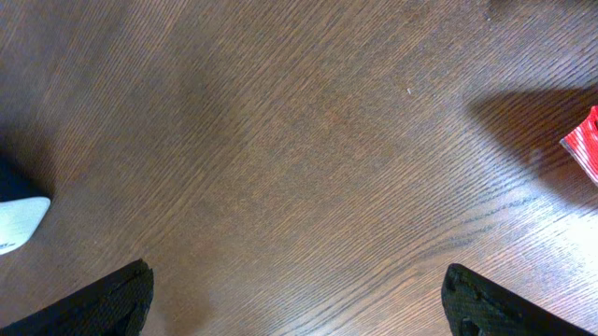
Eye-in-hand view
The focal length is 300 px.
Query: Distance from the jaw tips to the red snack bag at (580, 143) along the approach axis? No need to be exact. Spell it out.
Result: seventy-four millimetres
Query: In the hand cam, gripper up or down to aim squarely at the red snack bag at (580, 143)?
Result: up
